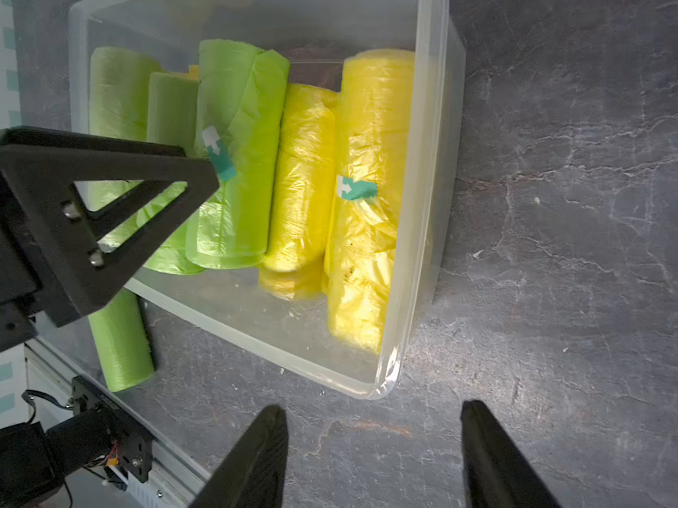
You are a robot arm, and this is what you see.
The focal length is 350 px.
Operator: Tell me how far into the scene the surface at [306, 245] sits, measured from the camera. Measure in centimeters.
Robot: 24.5 cm.
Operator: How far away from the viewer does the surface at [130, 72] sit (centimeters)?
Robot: 26.9 cm.
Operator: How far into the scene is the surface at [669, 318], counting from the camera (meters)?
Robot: 0.174 m.
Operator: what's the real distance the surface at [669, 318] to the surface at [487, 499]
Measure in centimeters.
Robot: 17.9 cm.
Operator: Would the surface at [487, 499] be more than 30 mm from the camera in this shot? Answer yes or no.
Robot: Yes.
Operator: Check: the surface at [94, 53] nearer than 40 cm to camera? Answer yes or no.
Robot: Yes.
